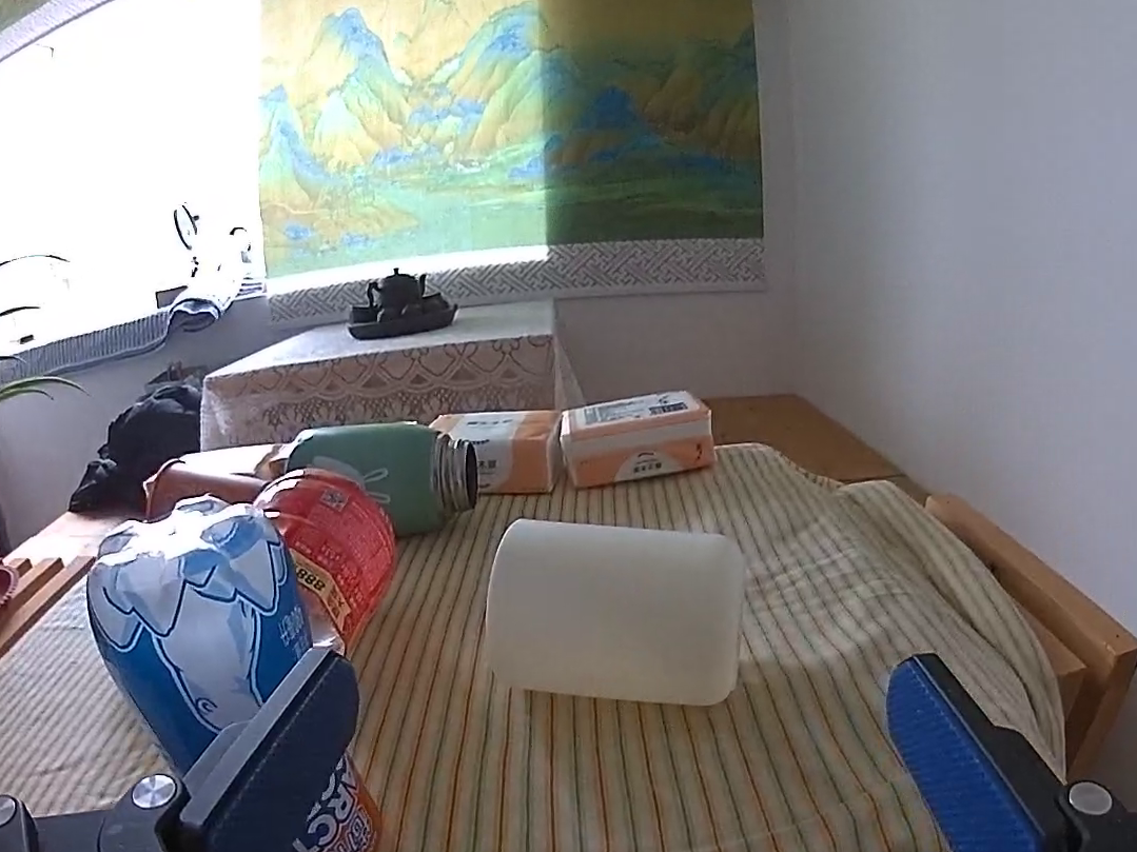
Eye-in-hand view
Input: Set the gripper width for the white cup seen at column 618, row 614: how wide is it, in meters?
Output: 0.098 meters
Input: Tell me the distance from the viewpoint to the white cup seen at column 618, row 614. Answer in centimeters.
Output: 24.0 centimeters
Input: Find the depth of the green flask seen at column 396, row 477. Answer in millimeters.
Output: 397 millimeters
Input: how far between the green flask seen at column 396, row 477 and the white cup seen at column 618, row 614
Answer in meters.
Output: 0.217 meters
